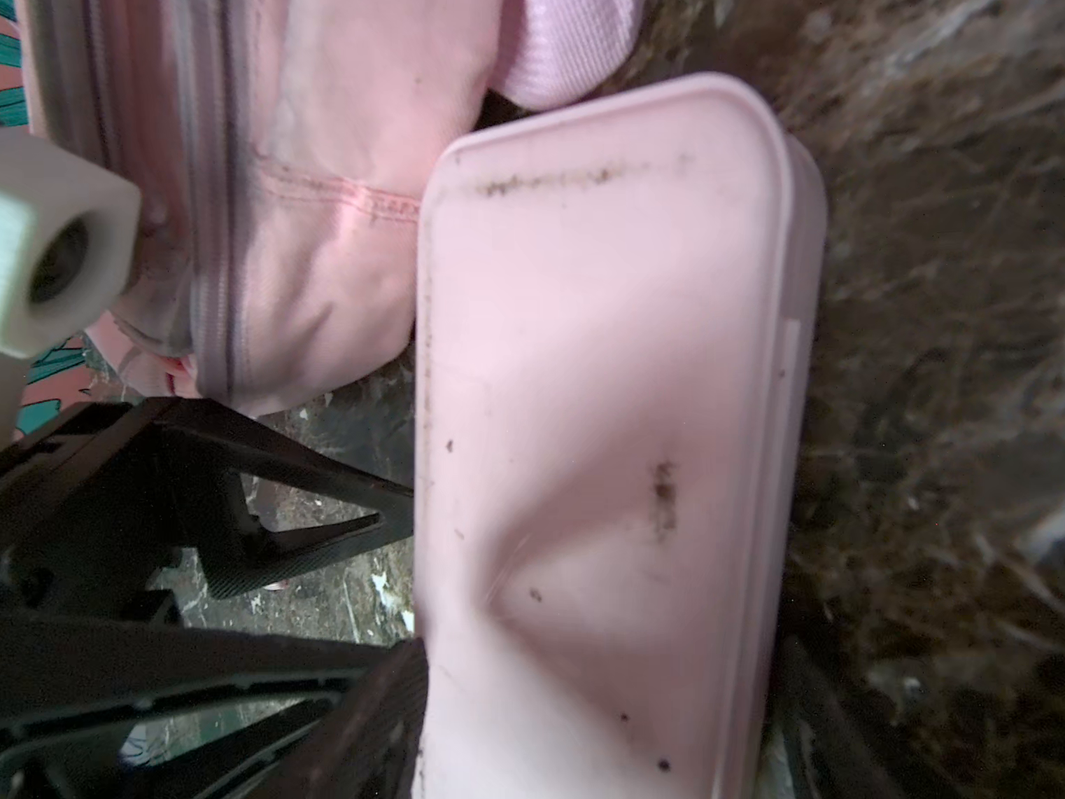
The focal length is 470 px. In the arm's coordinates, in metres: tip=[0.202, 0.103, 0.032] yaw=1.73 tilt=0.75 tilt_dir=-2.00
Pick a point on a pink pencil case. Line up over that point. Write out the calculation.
Pink pencil case: at (625, 223)
Going straight down, the gripper lands at: (594, 664)
Offset right in the picture ≈ 0.010 m
Offset up in the picture ≈ 0.078 m
Picture right, in the arm's axes = (cos(yaw), sin(yaw)) = (cos(1.73), sin(1.73)) = (-0.159, 0.987)
Picture up, in the arm's axes = (-sin(yaw), cos(yaw)) = (-0.987, -0.159)
Move = offset right · picture right + offset up · picture up = 0.010 · (-0.159, 0.987) + 0.078 · (-0.987, -0.159) = (-0.079, -0.003) m
Target = tip + move = (0.202, 0.103) + (-0.079, -0.003) = (0.123, 0.100) m
Distance to move = √((-0.079)² + (-0.003)²) = 0.079 m
Lined up to begin with (within 0.02 m)? 0.079 ≥ 0.02, so no
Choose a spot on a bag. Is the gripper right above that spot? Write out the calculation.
Bag: at (274, 89)
Going straight down, the gripper lands at: (594, 664)
Offset right in the picture ≈ -0.060 m
Offset up in the picture ≈ 0.110 m
Picture right, in the arm's axes = (cos(yaw), sin(yaw)) = (cos(1.73), sin(1.73)) = (-0.159, 0.987)
Picture up, in the arm's axes = (-sin(yaw), cos(yaw)) = (-0.987, -0.159)
Move = offset right · picture right + offset up · picture up = -0.060 · (-0.159, 0.987) + 0.110 · (-0.987, -0.159) = (-0.099, -0.077) m
Target = tip + move = (0.202, 0.103) + (-0.099, -0.077) = (0.103, 0.026) m
Distance to move = √((-0.099)² + (-0.077)²) = 0.125 m
Lined up (within 0.02 m)? 0.125 ≥ 0.02, so no
